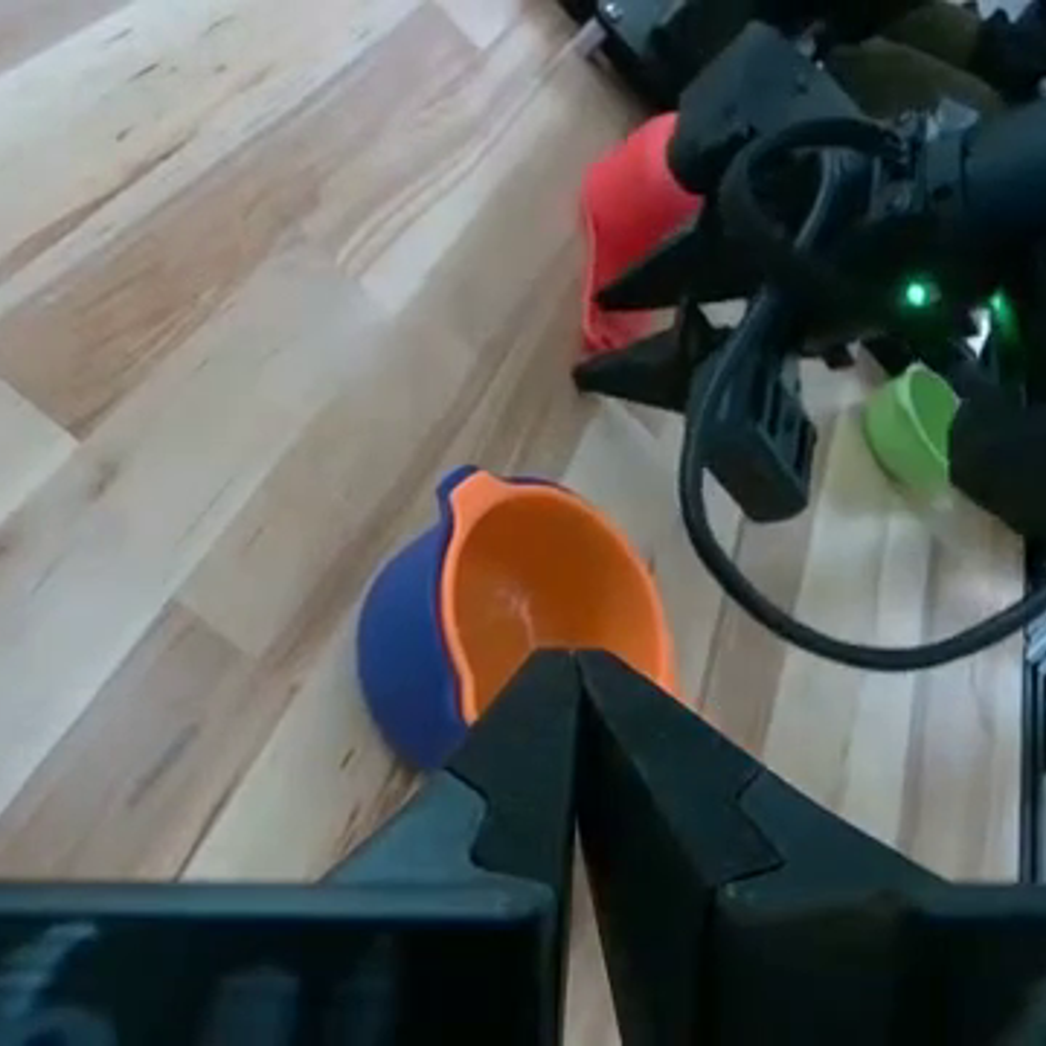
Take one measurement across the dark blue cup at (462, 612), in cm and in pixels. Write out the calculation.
Physical span ≈ 8.9 cm
Edges: (355, 649), (635, 554)
Apparent span = √((635 - 355)² + (649 - 554)²) = 296 px
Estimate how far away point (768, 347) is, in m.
0.303
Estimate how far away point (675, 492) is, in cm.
40.7
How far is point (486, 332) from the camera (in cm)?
36.9
